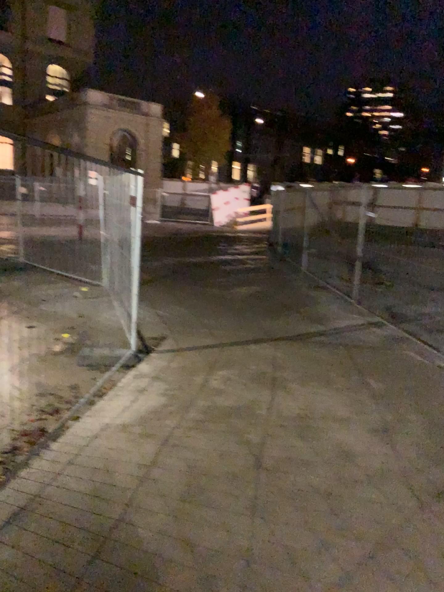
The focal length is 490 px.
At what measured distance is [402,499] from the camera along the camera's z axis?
2.56 m

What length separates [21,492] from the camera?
7.69ft

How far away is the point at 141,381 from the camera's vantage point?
4.09 metres

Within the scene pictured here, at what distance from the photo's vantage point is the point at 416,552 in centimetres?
215

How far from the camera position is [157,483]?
8.27 ft

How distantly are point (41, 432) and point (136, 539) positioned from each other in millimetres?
1277

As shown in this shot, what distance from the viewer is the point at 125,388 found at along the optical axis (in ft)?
12.8

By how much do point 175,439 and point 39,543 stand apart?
1158mm

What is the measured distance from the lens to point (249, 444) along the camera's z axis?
3.06 meters

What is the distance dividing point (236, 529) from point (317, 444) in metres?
1.08

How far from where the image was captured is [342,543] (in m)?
2.18

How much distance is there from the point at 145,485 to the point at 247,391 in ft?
5.52

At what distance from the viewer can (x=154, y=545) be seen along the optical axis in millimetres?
2047

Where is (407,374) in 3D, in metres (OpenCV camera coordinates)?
(1.82, 0.83, 4.82)

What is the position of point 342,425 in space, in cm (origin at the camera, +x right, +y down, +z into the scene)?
(85, 95, 346)

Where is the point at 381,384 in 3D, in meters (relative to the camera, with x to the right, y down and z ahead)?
(1.45, 0.85, 4.47)
